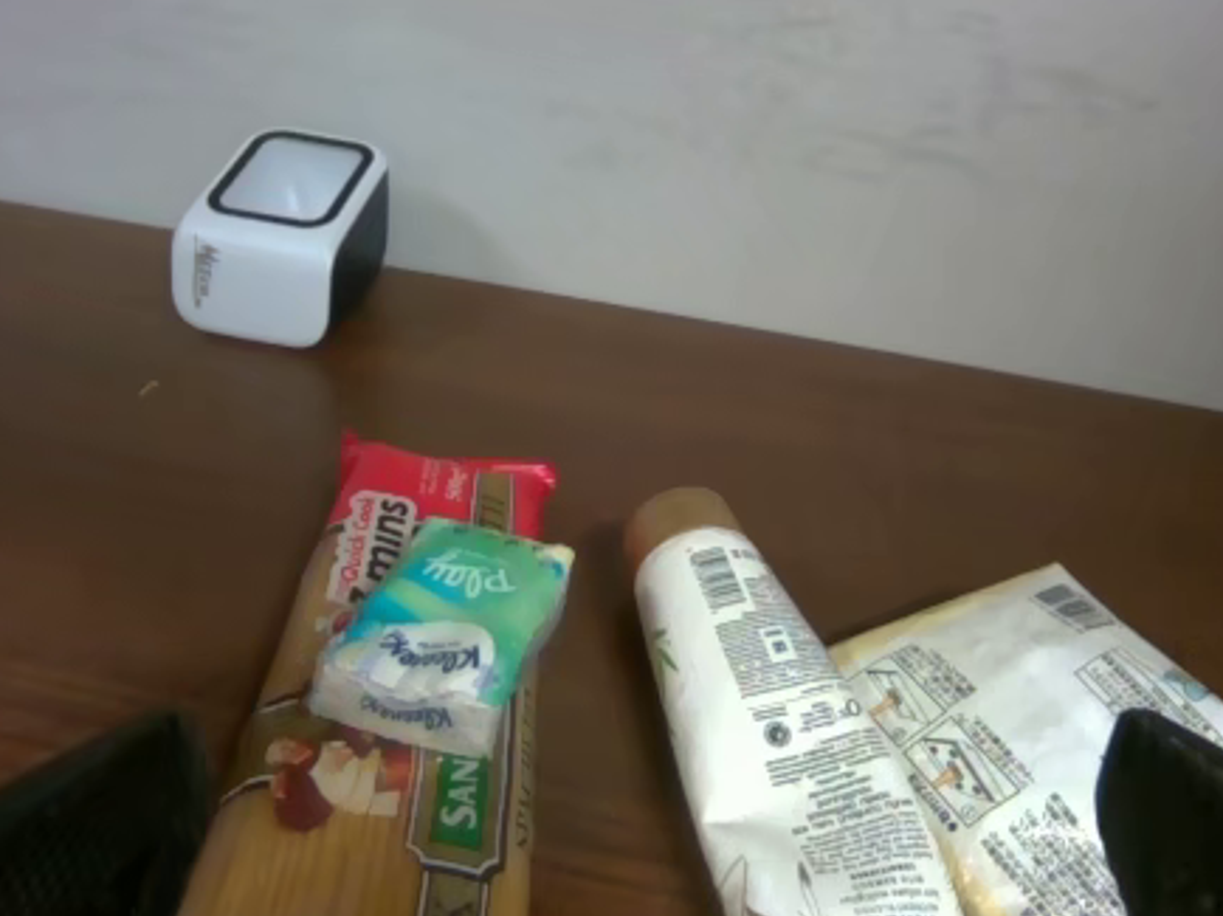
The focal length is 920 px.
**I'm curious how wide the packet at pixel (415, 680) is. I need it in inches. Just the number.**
1.9

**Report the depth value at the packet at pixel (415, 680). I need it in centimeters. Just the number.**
23.9

